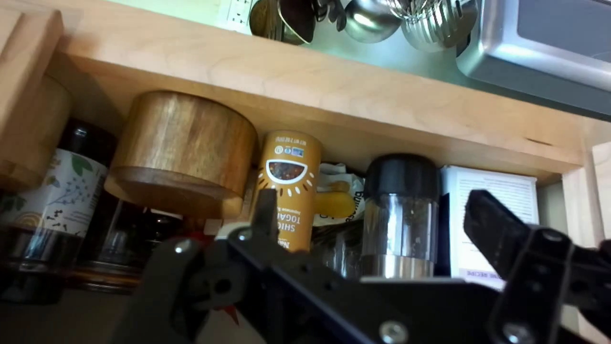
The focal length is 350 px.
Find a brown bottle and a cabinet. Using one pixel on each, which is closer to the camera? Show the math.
Brown bottle: pixel (288, 200), depth ≈ 25.1 cm
Cabinet: pixel (329, 78), depth ≈ 22.7 cm
Comparison: 22.7 < 25.1
Closer to the camera: cabinet
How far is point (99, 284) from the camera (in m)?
0.329
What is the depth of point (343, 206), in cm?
34.3
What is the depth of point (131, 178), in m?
0.216
